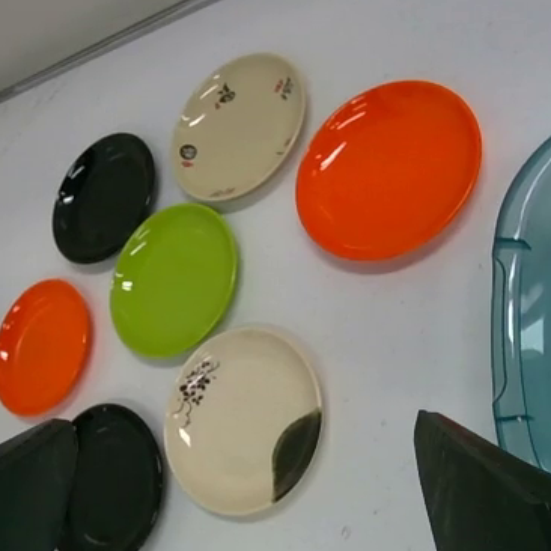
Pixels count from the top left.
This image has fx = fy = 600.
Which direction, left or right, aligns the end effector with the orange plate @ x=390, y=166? right
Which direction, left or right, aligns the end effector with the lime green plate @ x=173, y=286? left
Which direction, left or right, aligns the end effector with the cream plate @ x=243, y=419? left
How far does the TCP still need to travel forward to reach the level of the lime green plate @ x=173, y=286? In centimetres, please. 32.7 cm
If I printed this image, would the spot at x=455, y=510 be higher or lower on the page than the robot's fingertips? lower
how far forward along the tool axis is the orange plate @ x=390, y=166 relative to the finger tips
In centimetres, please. 33.0 cm
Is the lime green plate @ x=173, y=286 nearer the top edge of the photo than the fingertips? yes
